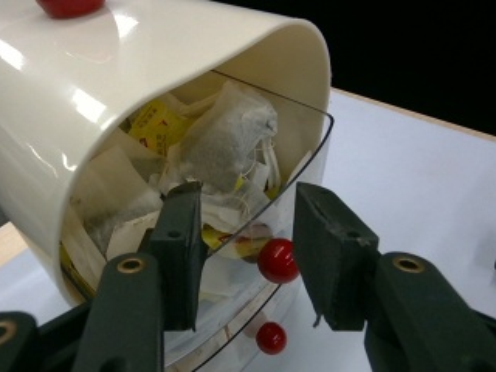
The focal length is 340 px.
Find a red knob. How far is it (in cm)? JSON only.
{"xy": [278, 267], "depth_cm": 10.3}
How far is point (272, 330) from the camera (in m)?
0.184
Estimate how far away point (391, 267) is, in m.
0.066
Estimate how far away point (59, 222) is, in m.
0.066
